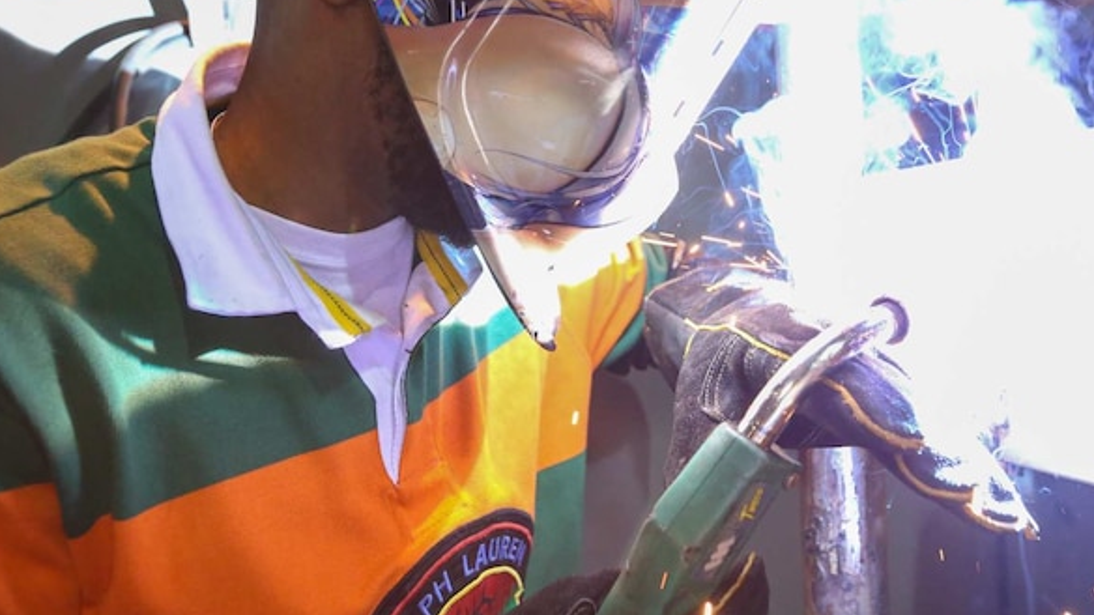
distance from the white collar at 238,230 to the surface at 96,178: 0.083 m
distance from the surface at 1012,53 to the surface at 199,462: 0.532 m
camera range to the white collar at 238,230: 0.507 m
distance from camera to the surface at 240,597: 0.488 m
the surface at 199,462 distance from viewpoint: 0.486 m
